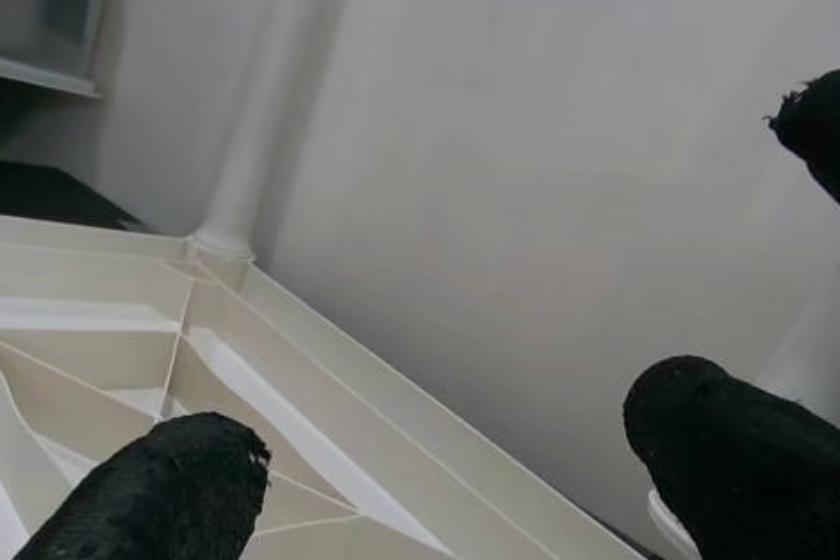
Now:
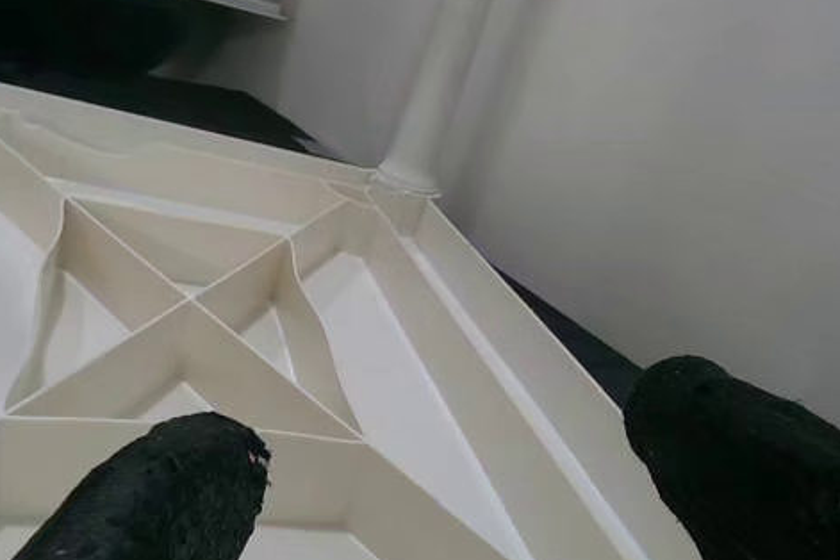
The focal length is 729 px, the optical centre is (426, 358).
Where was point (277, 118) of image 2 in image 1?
[95, 197]
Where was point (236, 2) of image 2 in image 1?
[44, 79]
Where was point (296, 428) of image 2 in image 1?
hidden
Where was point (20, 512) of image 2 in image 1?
out of view
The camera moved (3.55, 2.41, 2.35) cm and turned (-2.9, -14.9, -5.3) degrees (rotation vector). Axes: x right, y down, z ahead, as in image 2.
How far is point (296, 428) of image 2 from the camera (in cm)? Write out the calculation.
Same point in image 1: hidden, so can't triangulate
Depth by eye ~ 25.6 cm
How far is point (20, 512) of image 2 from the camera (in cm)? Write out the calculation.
Same point in image 1: out of view, so can't triangulate
Depth by eye ~ 20.4 cm
